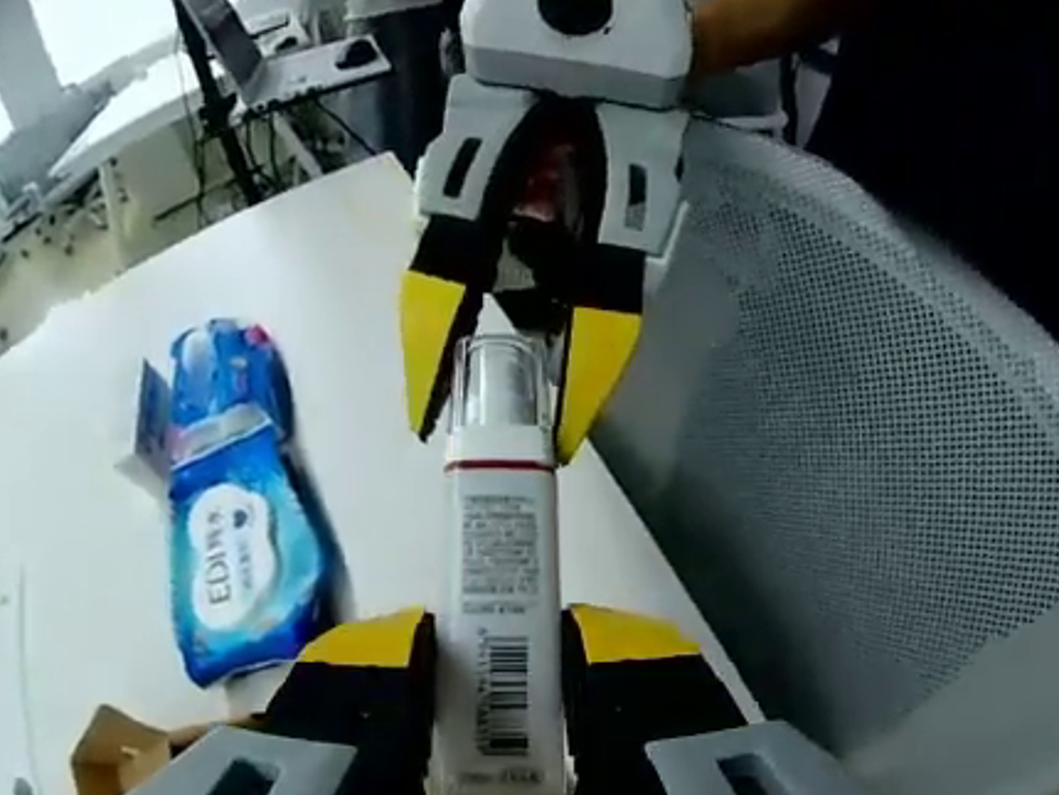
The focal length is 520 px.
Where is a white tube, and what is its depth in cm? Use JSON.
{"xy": [501, 712], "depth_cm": 8.9}
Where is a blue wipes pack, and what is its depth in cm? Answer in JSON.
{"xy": [249, 552], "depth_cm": 30.1}
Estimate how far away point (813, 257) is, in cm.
22.3
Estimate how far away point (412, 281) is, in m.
0.154
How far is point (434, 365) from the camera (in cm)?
15.0
